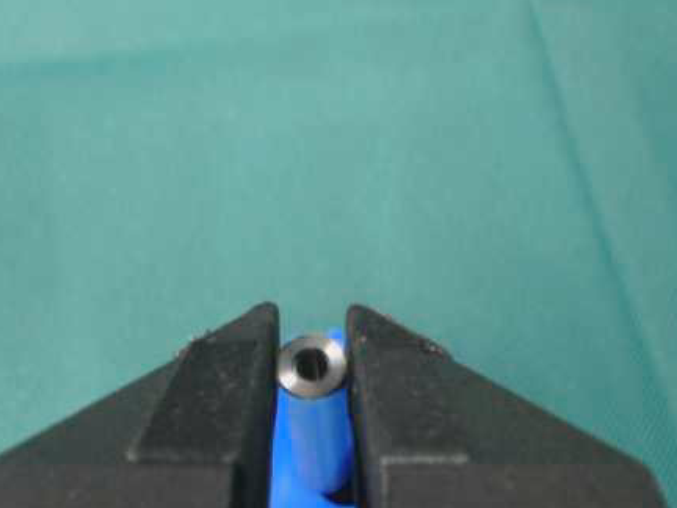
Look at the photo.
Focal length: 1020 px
Between the point at (422, 317) and the point at (191, 2), the one that lies farther from the camera is the point at (191, 2).
Between the point at (513, 119) and the point at (622, 389), the one that lies farther from the camera is the point at (513, 119).
From where the picture was taken, the point at (497, 138) is about 303 mm away.
The point at (599, 232) lies at roughly 286 mm from the camera.
Measured from the camera, the point at (644, 209) is 289 mm away.
